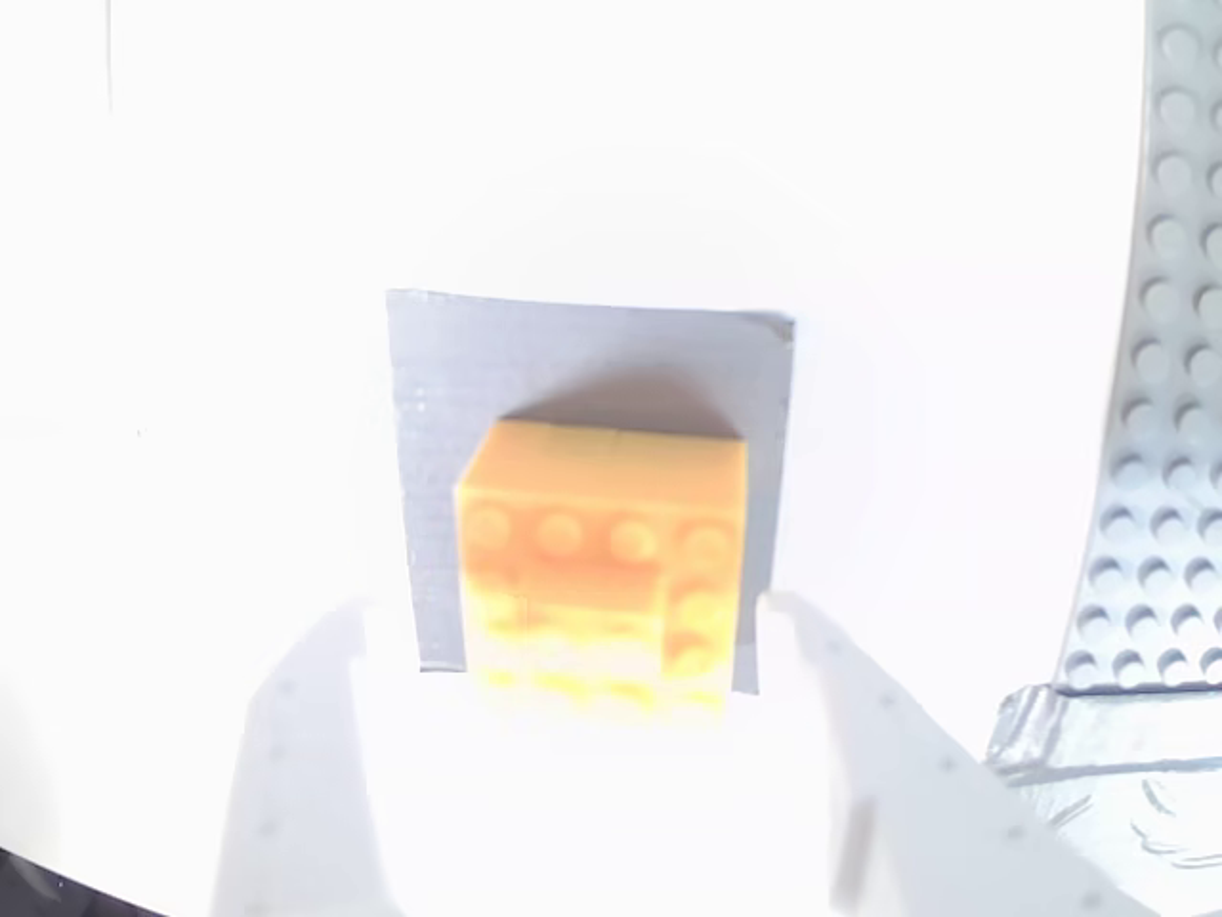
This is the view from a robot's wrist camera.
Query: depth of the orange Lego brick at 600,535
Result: 11.4 centimetres.
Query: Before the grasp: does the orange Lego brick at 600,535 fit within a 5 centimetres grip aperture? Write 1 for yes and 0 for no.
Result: 1
